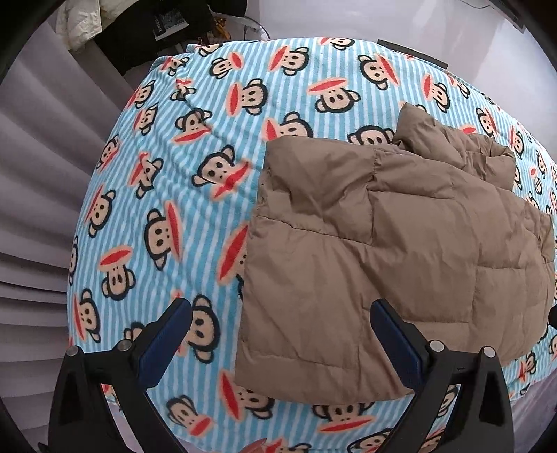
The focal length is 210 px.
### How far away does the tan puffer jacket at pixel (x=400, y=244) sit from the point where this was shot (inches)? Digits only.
6.4

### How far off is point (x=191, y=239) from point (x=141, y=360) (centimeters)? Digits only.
20.1

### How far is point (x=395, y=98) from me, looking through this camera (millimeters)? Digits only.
258

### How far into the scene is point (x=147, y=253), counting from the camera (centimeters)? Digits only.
24.4

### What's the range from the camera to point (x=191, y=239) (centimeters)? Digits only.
24.3

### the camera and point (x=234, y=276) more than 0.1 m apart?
yes

